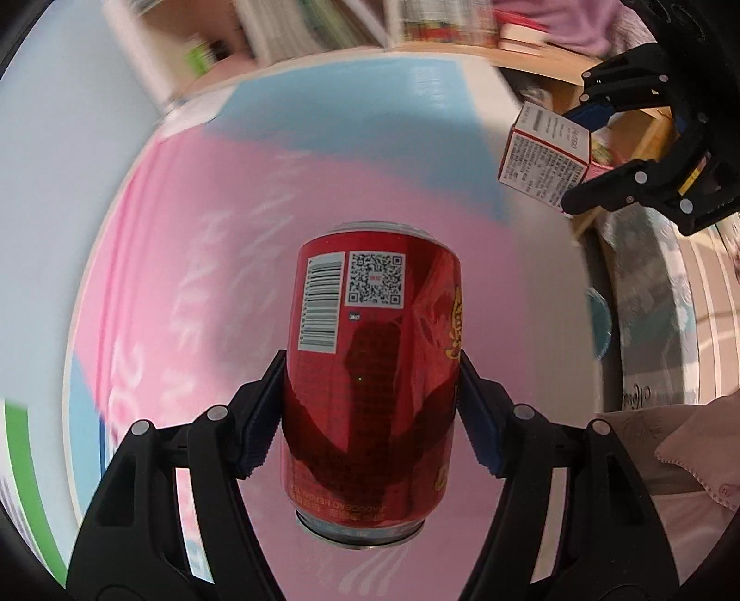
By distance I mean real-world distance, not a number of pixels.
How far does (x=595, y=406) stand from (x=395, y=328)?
210 millimetres

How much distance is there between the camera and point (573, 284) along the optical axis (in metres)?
0.201

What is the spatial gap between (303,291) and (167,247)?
27.8cm

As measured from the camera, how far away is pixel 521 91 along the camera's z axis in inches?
18.71

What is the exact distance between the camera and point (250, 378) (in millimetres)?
201

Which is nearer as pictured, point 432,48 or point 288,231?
point 288,231

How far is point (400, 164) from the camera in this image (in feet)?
0.857

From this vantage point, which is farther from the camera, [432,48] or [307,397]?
[432,48]

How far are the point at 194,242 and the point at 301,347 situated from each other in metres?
0.250

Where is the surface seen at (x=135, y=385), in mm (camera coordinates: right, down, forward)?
(-244, 100, 207)

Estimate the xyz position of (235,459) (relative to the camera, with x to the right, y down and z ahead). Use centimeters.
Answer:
(-3.7, 4.6, 6.0)

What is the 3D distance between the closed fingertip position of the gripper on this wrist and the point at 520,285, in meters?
0.145

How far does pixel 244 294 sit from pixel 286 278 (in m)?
0.041

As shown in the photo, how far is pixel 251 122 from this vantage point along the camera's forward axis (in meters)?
0.329

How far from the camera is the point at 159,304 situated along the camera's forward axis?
23.7cm

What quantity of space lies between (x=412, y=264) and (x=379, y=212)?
0.557 feet

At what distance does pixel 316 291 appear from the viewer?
0.086m

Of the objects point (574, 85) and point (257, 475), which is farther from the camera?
point (574, 85)

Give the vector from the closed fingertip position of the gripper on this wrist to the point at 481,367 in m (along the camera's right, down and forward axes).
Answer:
(0.078, 0.021, 0.056)

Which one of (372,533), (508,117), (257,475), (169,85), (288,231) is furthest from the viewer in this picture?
(169,85)

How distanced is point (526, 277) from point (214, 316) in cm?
26.6

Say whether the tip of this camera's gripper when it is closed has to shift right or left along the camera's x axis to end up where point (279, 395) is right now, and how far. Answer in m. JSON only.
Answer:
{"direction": "left", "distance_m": 0.033}

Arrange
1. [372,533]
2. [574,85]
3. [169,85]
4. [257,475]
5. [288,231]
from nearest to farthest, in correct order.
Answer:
[372,533], [257,475], [288,231], [169,85], [574,85]

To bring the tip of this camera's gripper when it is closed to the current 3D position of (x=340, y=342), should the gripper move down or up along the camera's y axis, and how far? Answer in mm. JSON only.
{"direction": "up", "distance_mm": 20}

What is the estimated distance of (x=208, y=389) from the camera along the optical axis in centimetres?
20.1

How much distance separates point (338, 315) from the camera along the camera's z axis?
8.1cm

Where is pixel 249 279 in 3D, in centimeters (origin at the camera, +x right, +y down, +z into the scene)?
(-10.6, -0.8, 23.3)
